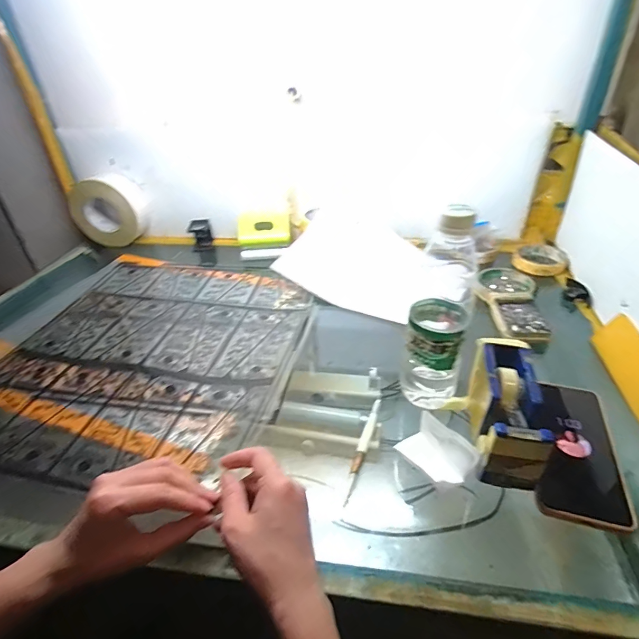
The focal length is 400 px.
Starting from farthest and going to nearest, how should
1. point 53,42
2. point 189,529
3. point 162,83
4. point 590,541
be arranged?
point 162,83
point 53,42
point 590,541
point 189,529

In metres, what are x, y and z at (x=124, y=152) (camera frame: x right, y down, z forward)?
(-0.403, -0.347, 0.827)

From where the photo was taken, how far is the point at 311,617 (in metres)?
0.276

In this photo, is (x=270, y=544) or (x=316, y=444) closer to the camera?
(x=270, y=544)

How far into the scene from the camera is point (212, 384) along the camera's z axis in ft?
1.673

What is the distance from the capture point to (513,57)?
2.143ft

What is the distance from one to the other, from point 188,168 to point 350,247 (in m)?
0.412

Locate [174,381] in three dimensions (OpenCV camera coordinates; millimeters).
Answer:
(-190, 80, 520)

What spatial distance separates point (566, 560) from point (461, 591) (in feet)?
0.850

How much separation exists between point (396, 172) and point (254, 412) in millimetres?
577

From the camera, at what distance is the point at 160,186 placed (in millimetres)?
880

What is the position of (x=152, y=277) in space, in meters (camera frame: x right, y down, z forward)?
(-0.321, -0.081, 0.767)

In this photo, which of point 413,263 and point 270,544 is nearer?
point 270,544

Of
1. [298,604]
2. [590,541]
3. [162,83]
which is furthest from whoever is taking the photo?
[162,83]

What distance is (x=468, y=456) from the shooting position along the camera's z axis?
37.2 centimetres

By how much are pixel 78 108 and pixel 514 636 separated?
100.7 centimetres

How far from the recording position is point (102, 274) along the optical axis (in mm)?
788

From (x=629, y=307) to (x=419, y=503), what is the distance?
37.7 cm

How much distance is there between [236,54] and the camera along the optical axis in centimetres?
71.0

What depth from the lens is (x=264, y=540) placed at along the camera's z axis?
292 millimetres

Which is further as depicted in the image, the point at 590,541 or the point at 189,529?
the point at 590,541

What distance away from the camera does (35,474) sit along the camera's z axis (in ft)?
1.371

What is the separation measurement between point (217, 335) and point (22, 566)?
0.342m
